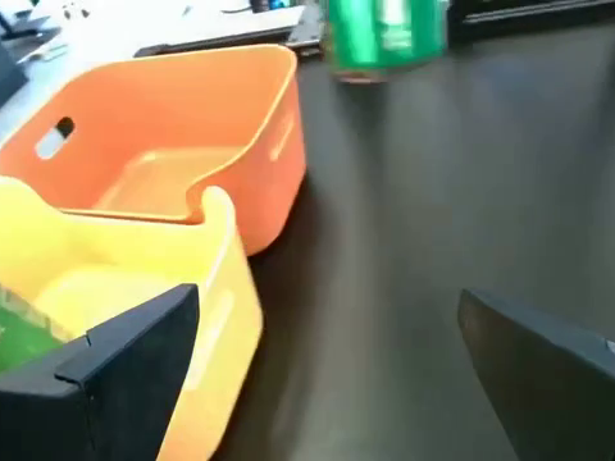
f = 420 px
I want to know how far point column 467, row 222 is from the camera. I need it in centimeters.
35.7 centimeters
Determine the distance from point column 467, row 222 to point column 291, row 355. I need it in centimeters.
18.4 centimeters
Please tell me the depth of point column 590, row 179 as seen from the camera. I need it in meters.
0.358 meters
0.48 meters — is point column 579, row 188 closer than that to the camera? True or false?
true
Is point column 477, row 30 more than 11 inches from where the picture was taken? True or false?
true
